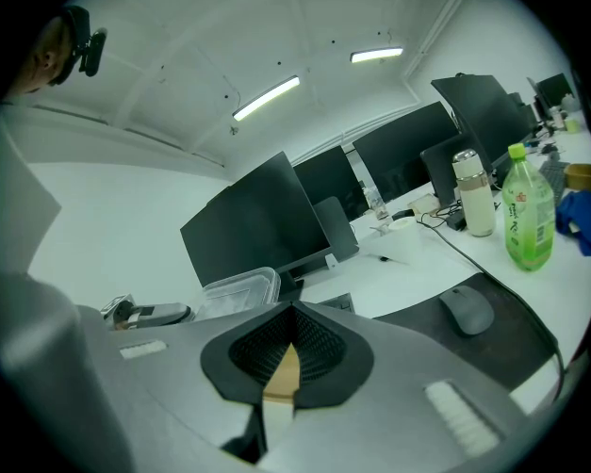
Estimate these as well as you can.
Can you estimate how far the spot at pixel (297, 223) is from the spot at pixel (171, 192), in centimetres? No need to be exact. 227 centimetres
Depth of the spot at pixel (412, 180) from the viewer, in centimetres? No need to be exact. 55 centimetres
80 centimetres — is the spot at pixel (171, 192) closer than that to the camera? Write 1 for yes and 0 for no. 0
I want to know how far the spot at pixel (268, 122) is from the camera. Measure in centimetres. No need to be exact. 256 centimetres
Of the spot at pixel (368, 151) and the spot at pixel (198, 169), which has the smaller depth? the spot at pixel (368, 151)
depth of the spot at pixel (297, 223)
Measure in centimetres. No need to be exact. 38 centimetres
